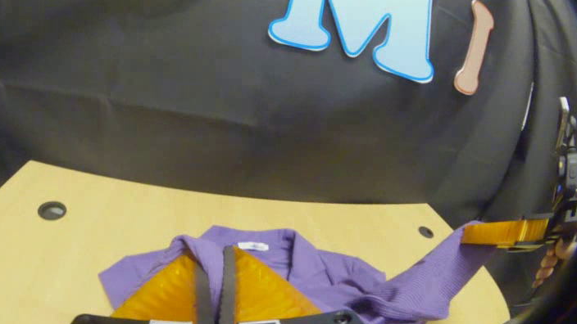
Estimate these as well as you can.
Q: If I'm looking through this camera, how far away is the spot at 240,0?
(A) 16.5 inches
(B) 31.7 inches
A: (A)
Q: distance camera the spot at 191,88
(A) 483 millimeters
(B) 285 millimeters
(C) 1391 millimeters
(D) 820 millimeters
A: (A)
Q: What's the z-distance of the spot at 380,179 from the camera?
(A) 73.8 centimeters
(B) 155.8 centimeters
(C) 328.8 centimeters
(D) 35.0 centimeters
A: (A)
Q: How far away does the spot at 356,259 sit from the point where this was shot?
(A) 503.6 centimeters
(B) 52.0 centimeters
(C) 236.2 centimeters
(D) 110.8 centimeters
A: (B)
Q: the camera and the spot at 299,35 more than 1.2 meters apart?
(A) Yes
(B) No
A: (B)
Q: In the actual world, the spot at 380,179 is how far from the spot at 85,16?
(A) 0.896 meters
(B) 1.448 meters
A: (A)
